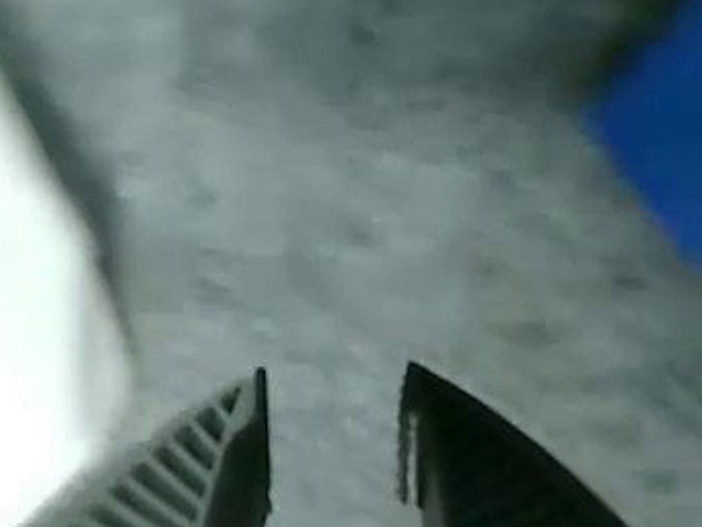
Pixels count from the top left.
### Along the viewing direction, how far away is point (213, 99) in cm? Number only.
16.4

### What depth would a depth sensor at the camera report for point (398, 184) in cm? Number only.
17.1

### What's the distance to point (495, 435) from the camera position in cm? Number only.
11.8

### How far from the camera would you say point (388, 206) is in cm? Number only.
17.3

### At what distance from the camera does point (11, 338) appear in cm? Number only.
16.5

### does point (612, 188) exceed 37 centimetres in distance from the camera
no

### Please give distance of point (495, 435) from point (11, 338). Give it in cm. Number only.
9.2

